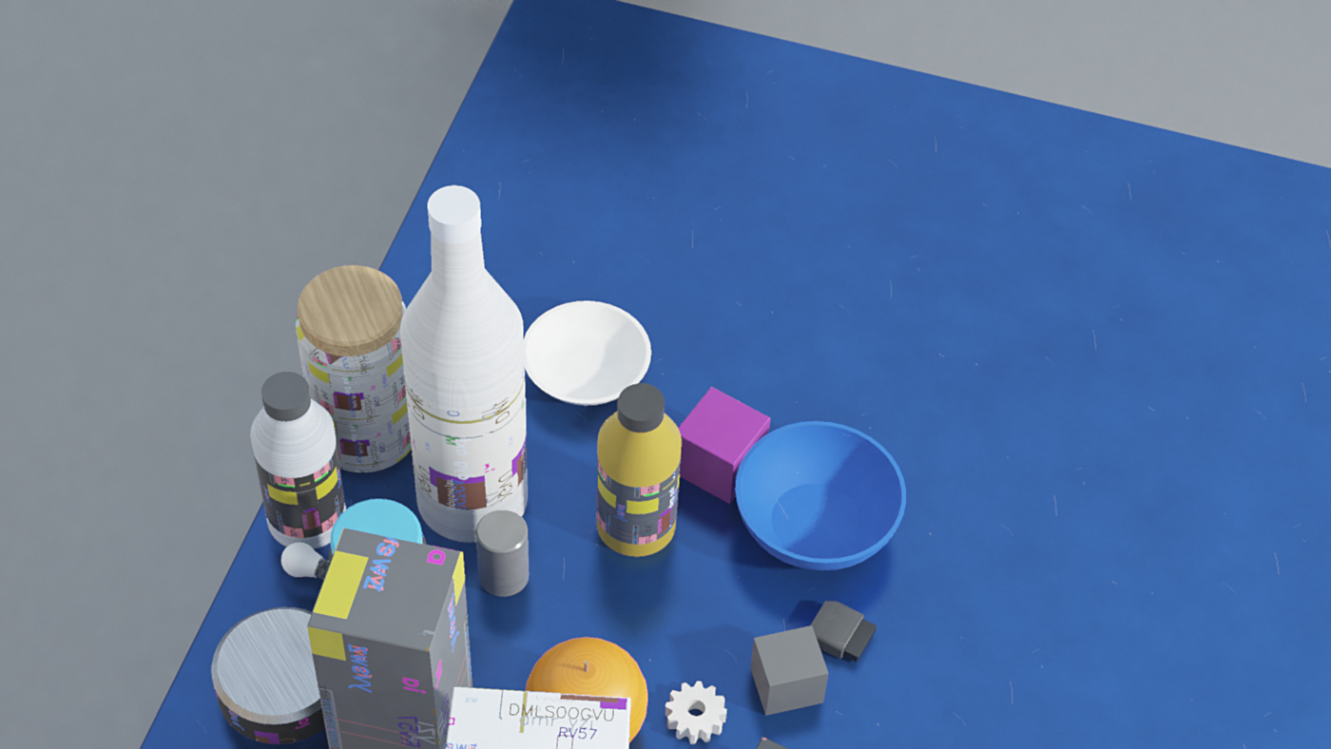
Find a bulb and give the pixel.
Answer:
[304,562]

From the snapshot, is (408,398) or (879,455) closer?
(408,398)

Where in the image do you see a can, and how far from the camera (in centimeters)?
[269,678], 140.6 centimeters

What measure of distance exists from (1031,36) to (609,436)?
1411mm

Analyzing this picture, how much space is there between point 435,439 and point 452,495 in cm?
6.0

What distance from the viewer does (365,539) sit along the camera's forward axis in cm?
127.5

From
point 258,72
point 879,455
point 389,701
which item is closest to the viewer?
point 389,701

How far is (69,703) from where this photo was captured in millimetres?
2103

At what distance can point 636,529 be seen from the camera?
1485mm

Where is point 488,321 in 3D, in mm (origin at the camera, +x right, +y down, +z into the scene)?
(-108, -32, 1355)

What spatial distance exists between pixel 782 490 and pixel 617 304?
8.00 inches

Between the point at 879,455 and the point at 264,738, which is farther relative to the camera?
the point at 879,455

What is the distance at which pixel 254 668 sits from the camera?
55.52 inches

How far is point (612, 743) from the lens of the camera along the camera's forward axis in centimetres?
124.1

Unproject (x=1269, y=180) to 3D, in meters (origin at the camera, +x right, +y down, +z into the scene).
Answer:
(0.470, -0.151, 1.740)

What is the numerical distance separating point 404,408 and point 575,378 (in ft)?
0.469

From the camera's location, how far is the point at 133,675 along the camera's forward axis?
2.123m

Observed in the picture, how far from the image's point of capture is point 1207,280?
167.6 cm

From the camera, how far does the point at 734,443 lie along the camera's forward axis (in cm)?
151.2
